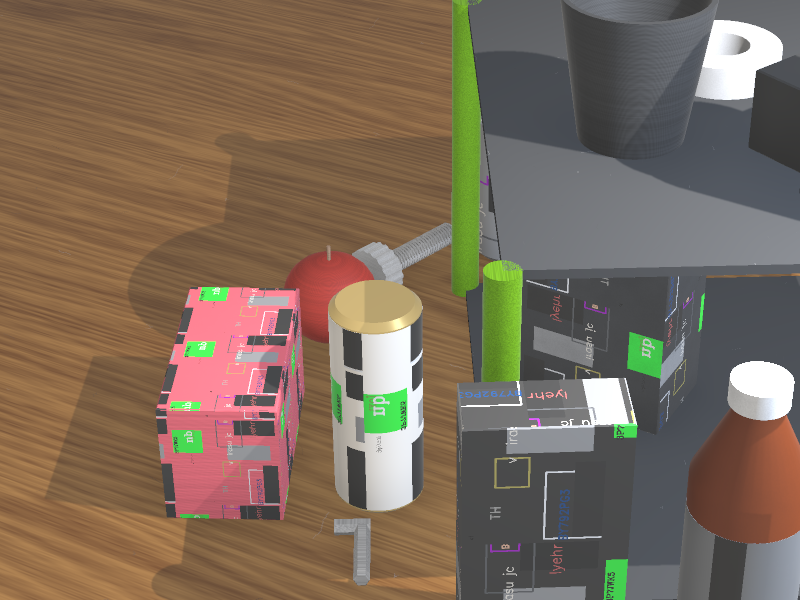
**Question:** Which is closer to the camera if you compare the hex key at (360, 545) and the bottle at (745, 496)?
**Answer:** bottle

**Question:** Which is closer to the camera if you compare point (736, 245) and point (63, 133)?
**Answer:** point (736, 245)

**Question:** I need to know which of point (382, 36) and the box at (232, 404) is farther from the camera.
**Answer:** point (382, 36)

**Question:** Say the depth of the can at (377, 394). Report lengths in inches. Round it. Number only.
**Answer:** 40

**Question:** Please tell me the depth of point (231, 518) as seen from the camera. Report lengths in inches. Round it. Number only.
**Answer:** 42

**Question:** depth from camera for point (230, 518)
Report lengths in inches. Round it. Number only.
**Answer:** 42

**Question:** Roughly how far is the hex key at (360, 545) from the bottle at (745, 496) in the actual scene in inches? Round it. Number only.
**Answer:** 10

